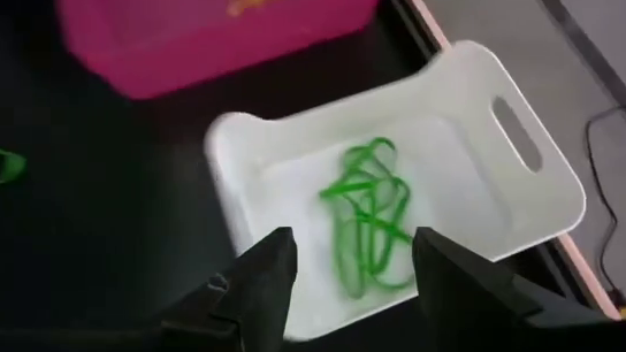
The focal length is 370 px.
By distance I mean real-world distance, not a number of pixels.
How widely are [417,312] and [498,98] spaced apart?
0.161 metres

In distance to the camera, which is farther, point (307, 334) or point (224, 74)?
point (224, 74)

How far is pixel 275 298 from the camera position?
0.079m

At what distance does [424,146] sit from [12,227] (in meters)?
0.324

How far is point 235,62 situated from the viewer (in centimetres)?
33.1

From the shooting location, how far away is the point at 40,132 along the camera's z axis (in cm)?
32.1

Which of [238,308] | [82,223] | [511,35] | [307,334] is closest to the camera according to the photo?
[238,308]

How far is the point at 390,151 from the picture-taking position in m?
0.296

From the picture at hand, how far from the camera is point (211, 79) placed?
0.339m

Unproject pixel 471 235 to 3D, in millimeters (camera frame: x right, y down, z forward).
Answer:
(115, 43, 266)

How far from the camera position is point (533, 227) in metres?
0.215

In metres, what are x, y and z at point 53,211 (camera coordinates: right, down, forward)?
(-0.201, 0.027, 0.294)

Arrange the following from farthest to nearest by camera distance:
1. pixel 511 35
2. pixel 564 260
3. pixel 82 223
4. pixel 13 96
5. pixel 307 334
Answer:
pixel 511 35, pixel 13 96, pixel 82 223, pixel 564 260, pixel 307 334

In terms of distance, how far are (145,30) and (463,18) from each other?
1.398m

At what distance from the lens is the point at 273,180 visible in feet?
0.970

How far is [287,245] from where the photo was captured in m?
0.092

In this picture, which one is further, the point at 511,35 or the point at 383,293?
the point at 511,35

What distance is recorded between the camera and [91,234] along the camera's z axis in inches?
11.28

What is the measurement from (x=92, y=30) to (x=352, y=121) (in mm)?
230

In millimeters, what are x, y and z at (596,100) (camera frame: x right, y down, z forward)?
(1019, -270, 1298)

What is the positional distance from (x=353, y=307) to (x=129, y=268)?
16.6 cm

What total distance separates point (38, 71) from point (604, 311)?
1.622 feet

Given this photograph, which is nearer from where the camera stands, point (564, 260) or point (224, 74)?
point (564, 260)
